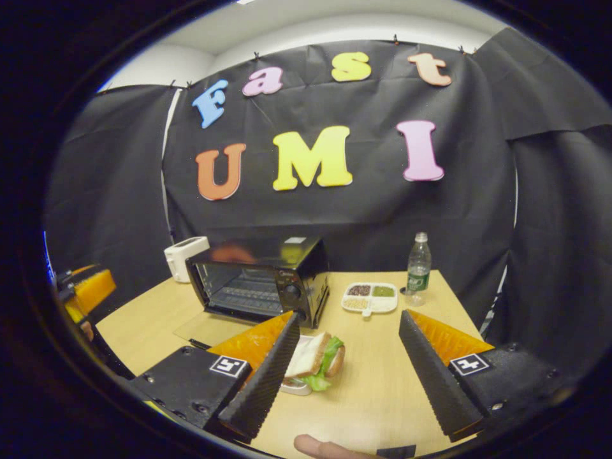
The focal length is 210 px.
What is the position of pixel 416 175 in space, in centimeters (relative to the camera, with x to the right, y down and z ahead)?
(44.4, -25.8, 72.5)

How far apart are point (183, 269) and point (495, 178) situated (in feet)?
4.745

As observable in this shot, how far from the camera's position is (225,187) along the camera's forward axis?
969 millimetres

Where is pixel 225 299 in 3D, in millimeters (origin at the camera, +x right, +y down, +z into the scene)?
(-252, 237, 559)

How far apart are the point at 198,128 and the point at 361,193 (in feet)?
3.367

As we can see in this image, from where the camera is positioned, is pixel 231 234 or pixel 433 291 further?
pixel 231 234

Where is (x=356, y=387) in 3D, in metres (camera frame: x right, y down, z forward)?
(0.070, 0.317, 0.249)

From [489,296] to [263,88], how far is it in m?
1.707

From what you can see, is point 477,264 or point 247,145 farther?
point 247,145

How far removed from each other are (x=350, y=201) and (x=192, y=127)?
107.2cm

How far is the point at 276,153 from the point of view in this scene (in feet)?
2.932

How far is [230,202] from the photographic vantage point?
3.238ft

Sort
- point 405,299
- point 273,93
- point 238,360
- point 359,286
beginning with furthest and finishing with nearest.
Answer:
point 273,93 → point 359,286 → point 405,299 → point 238,360

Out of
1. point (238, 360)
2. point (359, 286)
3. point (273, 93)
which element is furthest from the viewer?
point (273, 93)

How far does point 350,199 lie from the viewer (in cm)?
83.8

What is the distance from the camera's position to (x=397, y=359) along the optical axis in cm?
30.4

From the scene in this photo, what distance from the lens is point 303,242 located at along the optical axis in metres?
0.578

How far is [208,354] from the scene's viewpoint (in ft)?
0.249

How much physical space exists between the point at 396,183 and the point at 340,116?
43.2 centimetres

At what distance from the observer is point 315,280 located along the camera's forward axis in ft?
1.595

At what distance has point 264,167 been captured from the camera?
905 millimetres

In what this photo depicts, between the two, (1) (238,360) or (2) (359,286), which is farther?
(2) (359,286)

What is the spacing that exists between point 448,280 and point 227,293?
91.5 cm
